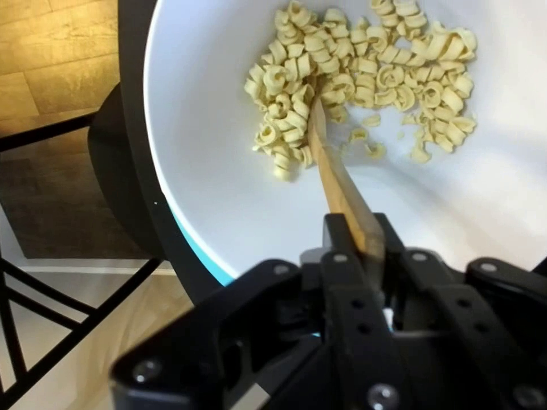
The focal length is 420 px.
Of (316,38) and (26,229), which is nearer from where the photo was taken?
(316,38)

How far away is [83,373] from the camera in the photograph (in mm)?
1115

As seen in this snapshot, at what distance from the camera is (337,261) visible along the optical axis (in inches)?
4.98

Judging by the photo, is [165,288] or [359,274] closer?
[359,274]

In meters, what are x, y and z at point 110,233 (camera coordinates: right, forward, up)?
(-0.653, 1.696, -0.116)

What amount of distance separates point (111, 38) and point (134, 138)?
39.48 inches

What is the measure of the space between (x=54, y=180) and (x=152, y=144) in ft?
5.132

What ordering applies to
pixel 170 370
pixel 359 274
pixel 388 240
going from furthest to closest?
pixel 388 240 > pixel 359 274 > pixel 170 370

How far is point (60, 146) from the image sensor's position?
1584 millimetres

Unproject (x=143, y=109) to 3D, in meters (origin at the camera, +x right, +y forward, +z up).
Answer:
(-0.151, 0.488, 0.111)

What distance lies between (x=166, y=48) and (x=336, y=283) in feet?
0.755

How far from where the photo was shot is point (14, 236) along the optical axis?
6.136 feet

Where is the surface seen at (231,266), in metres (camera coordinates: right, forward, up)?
(-0.033, 0.332, -0.049)

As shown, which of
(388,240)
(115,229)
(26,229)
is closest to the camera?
(388,240)

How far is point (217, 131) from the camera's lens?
0.346 m

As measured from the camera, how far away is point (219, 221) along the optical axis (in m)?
0.343

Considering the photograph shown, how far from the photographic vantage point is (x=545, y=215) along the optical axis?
0.849ft

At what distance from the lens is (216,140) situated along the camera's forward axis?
1.138 feet

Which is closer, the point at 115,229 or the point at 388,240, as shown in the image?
the point at 388,240

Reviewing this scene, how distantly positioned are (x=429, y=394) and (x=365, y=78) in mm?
288

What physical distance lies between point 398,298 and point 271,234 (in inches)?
9.22

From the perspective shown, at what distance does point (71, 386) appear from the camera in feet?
3.532

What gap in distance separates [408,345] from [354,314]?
1.4cm
